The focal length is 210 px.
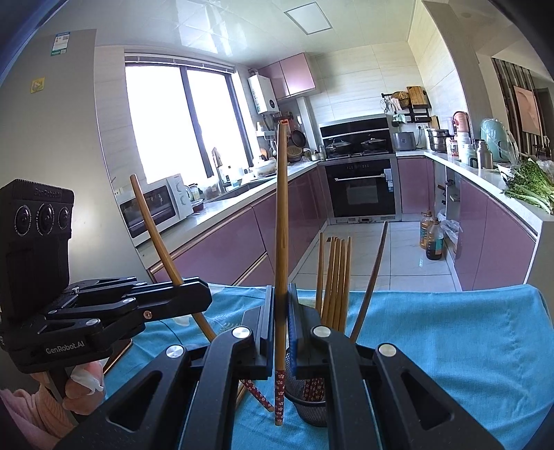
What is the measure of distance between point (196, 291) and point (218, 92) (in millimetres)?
2503

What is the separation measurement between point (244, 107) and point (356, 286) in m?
2.207

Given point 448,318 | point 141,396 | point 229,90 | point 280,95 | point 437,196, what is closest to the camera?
point 141,396

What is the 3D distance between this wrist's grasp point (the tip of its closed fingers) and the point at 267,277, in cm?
126.1

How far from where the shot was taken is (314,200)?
2.234 meters

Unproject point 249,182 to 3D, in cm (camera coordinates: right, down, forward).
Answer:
(-25.2, -51.6, 186.8)

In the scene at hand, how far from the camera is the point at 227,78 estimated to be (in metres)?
1.939

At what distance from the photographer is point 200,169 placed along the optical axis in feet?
5.644

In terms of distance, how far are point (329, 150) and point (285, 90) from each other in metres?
1.005

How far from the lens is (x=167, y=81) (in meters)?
1.282

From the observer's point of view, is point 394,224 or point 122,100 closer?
point 122,100

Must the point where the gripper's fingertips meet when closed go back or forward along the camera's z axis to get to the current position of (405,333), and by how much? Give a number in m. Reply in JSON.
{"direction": "forward", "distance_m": 0.129}

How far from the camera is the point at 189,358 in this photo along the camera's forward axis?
0.219 ft

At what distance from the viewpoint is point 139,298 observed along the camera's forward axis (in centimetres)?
10.1

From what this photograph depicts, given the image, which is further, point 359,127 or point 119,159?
point 359,127

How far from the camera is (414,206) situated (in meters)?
1.990

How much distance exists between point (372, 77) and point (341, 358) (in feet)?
9.975

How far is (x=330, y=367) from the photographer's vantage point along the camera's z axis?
0.196 ft

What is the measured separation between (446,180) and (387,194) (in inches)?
34.85

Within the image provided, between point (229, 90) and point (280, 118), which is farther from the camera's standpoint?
point (280, 118)

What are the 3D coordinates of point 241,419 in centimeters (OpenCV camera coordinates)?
(-4.8, 23.8, 20.5)

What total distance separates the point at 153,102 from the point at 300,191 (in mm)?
1514

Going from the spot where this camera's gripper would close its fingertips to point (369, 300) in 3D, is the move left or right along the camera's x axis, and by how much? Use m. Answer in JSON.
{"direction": "right", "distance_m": 0.088}

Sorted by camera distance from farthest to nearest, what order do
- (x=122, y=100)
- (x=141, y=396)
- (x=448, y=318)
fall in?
1. (x=122, y=100)
2. (x=448, y=318)
3. (x=141, y=396)

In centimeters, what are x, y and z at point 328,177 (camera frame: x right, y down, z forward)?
(57.2, -71.1, 229.9)

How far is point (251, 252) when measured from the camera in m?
1.222

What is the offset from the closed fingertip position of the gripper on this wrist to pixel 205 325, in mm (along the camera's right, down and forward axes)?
(-47, 18, -7)
